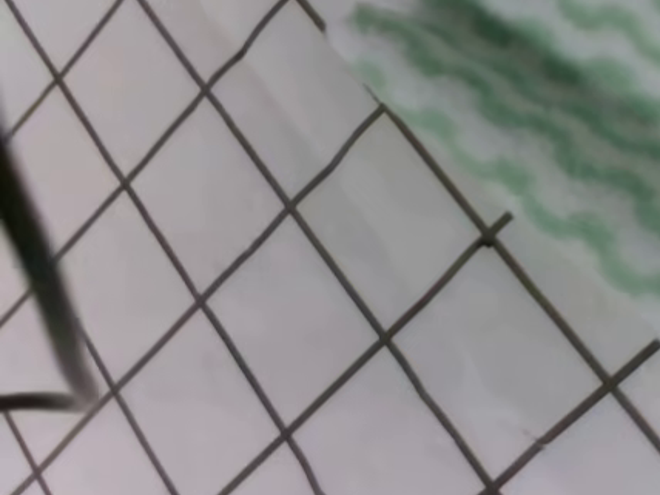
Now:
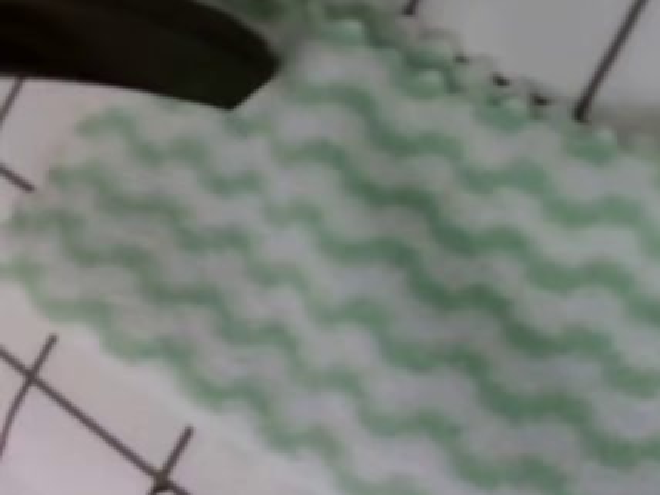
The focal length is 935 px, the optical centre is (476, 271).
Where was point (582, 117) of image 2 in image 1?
out of view
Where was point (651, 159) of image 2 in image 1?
out of view
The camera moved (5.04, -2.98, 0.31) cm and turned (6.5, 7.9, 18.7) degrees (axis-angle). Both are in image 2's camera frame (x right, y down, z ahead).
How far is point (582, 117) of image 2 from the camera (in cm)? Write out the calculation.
In image 1: out of view, so can't triangulate
Estimated depth ≈ 21.0 cm
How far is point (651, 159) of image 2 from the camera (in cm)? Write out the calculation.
In image 1: out of view, so can't triangulate
Estimated depth ≈ 20.4 cm
